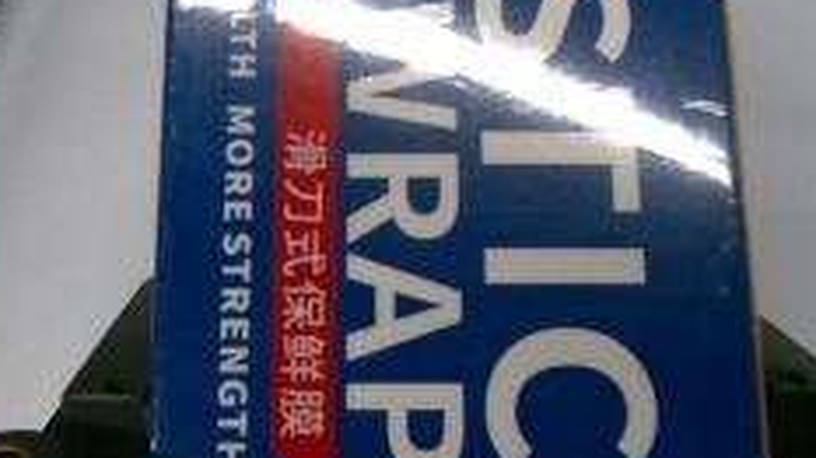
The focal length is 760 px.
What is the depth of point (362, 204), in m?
0.065
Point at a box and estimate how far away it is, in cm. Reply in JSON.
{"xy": [457, 260], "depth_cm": 6.4}
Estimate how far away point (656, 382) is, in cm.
6.3
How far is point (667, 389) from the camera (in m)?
0.063
